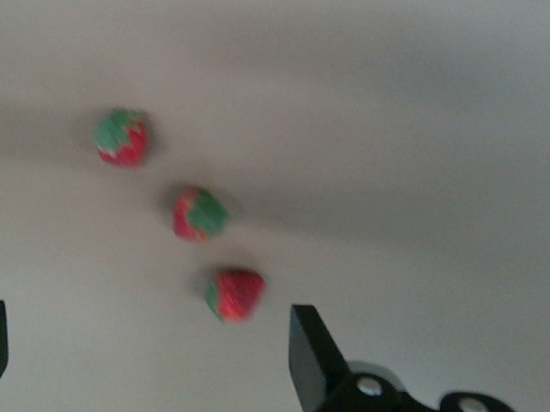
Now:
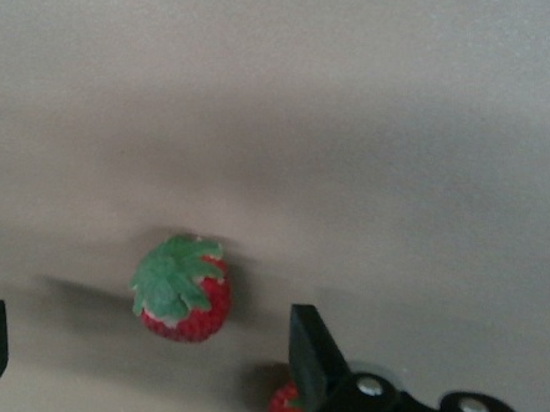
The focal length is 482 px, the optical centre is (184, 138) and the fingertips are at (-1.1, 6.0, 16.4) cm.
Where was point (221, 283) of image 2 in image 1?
[139, 133]
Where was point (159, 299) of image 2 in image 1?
[105, 141]
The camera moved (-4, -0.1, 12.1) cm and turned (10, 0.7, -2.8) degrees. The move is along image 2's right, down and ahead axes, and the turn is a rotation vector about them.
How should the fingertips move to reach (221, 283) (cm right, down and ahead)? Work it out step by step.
Match in image 1: (139, 133)
Lens distortion: small
Corrected for the turn = (139, 133) rotated by (-10, -0.7, 2.8) degrees = (131, 215)
Disparity in x = 131 - 221 = -90 px
Pixels from centre = 131 - 184 = -53 px
Depth = (focal length * move right - pixels from centre * move ahead) / disparity = (482 * (-4) - (-53) * 12.1) / (-90) = (-1928 - (-641.3)) / (-90) = -1286.7 / (-90) = 14.3 cm
Right of the camera = (x - centre x) * depth / focal length = (221 - 184) * 14.3 / 482 = 1.1 cm
Down from the camera = (y - centre y) * depth / focal length = (283 - 138) * 14.3 / 482 = 4.3 cm
Offset = (right, down, depth) - fingertips = (1.1, 4.3, 14.3) - (-1.1, 6.0, 16.4) = (2.2, -1.7, -2.1) cm
If I closed now, would that point be between the fingertips? no
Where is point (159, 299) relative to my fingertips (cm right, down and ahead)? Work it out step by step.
Match in image 1: (105, 141)
Lens distortion: small
Corrected for the turn = (105, 141) rotated by (-10, -0.7, 2.8) degrees = (95, 222)
Disparity in y = 222 - 299 = -77 px
Pixels from centre = 222 - 138 = 84 px
Depth = (focal length * move down - pixels from centre * move ahead) / disparity = (482 * (-0.1) - 84 * 12.1) / (-77) = (-48.2 - 1016.4) / (-77) = -1064.6 / (-77) = 13.8 cm
Right of the camera = (x - centre x) * depth / focal length = (159 - 184) * 13.8 / 482 = -0.7 cm
Down from the camera = (y - centre y) * depth / focal length = (299 - 138) * 13.8 / 482 = 4.6 cm
Offset = (right, down, depth) - fingertips = (-0.7, 4.6, 13.8) - (-1.1, 6.0, 16.4) = (0.4, -1.4, -2.6) cm
If I closed now, would that point be between the fingertips? maybe
